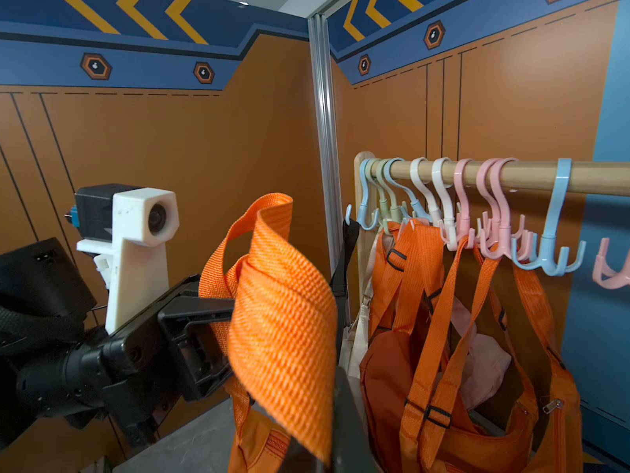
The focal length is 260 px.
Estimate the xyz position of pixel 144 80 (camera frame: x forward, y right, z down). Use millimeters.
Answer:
(568, -355, -305)

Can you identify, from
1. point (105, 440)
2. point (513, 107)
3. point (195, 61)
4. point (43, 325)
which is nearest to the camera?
point (43, 325)

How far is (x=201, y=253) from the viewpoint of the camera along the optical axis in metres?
0.699

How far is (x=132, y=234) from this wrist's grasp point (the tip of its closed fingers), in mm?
152

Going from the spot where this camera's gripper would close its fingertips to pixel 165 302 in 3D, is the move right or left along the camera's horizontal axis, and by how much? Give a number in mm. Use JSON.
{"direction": "left", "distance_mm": 114}

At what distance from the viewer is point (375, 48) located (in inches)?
24.95

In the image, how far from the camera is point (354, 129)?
29.75 inches

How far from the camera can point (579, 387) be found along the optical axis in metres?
0.456

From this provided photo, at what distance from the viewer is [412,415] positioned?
1.213ft

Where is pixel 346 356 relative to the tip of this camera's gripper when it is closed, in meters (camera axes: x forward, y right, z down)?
(0.483, 0.064, 0.195)

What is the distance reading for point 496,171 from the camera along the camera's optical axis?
29.7 centimetres

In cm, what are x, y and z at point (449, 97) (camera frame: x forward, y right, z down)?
(51.8, 27.5, -26.2)

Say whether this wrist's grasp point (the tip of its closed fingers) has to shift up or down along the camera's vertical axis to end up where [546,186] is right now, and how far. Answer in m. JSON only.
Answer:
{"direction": "up", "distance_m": 0.097}

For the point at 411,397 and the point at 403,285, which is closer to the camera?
the point at 411,397

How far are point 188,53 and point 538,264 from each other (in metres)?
0.744

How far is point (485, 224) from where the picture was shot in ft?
1.141

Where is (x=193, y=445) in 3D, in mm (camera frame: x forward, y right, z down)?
(654, -286, 463)

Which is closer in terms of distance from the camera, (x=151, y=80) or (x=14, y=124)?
(x=14, y=124)

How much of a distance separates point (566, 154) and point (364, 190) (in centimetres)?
32.6

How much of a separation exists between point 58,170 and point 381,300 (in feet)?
2.171

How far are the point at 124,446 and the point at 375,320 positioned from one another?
68.7 centimetres

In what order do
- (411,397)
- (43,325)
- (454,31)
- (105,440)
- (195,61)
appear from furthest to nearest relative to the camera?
(105,440) > (195,61) > (454,31) > (411,397) > (43,325)

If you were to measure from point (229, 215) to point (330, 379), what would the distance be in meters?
0.686

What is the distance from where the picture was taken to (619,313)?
39.1cm

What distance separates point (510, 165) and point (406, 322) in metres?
0.278

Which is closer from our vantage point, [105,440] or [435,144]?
[435,144]

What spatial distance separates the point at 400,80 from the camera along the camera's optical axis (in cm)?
60.0
